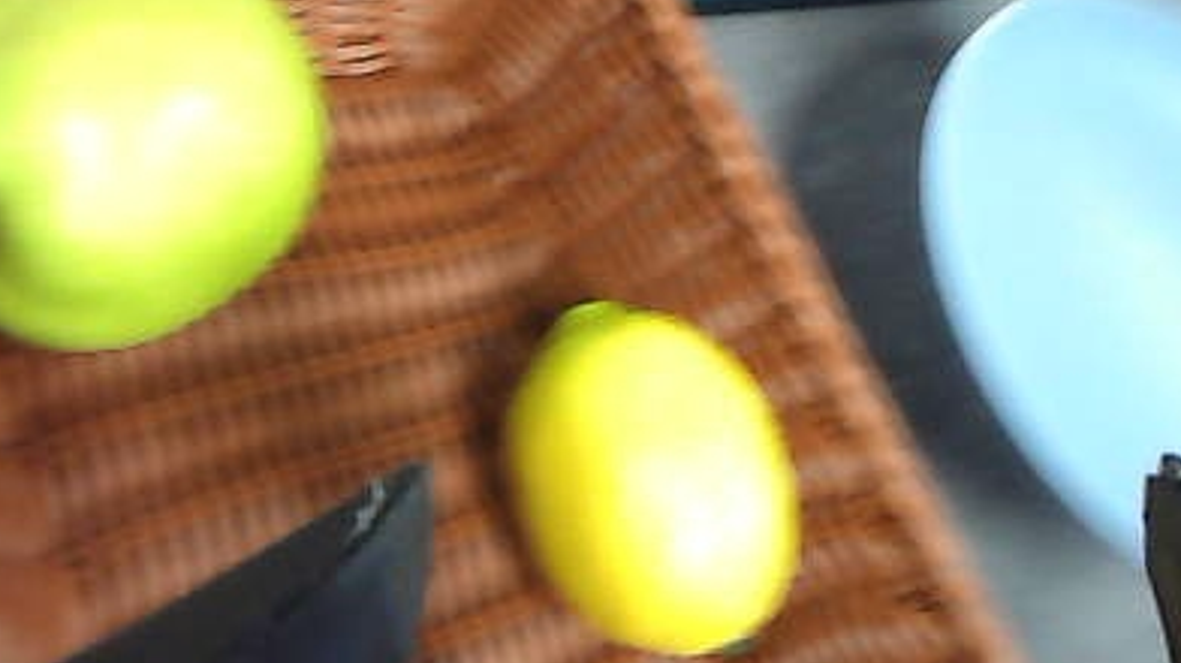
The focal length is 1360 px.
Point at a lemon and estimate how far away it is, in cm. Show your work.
Position in the image: (655, 474)
Edge pixels: (652, 311), (652, 649)
Size in the image = 649 - 311 = 338 px
Physical size ≈ 7.2 cm
Distance = focal length · physical size / size in the image = 1360 · 7.2 / 338 = 29.0 cm
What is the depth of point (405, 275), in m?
0.331
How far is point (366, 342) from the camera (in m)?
0.318
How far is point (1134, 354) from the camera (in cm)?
48.4
